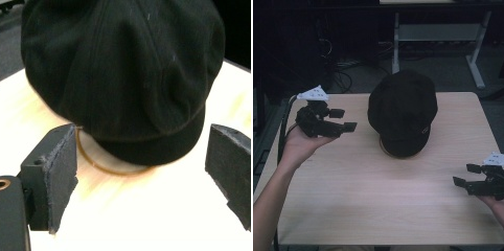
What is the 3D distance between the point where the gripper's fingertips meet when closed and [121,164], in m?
0.244

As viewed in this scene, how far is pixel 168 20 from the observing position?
18.2cm

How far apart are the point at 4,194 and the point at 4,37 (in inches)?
77.14

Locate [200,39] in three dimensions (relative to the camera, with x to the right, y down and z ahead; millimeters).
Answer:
(62, -72, 189)

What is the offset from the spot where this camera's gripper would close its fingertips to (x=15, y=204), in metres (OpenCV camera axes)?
(-0.036, 0.012, -0.057)

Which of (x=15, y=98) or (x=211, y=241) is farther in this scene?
(x=15, y=98)

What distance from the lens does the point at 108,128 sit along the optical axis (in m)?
0.196

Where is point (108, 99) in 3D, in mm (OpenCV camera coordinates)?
(-14, -21, 184)

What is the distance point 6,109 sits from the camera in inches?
15.65

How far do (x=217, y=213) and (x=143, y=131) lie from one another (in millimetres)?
200

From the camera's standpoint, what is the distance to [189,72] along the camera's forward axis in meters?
0.198

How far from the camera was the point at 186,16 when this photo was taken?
18.2 cm

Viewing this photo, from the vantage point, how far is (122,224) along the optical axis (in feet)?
0.971

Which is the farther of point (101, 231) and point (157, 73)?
point (101, 231)

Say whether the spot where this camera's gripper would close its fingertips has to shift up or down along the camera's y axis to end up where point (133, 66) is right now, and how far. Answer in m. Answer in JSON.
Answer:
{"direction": "up", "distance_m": 0.054}

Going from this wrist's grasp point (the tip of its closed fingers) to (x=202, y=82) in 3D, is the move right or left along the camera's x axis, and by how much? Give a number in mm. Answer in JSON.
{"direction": "right", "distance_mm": 62}

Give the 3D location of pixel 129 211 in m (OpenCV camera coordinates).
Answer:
(0.005, 0.117, 0.307)

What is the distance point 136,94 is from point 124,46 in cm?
3.9

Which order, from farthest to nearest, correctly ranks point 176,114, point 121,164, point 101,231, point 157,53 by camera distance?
point 121,164
point 101,231
point 176,114
point 157,53

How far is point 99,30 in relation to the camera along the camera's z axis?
6.72 inches

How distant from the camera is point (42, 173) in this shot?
0.067 metres

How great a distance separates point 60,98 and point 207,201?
0.255 meters

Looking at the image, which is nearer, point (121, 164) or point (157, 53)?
point (157, 53)

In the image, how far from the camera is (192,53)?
0.192 m

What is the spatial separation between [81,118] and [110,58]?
5.8 cm

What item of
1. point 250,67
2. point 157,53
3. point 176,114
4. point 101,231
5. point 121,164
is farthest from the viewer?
point 250,67

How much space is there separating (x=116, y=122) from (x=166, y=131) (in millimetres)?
47
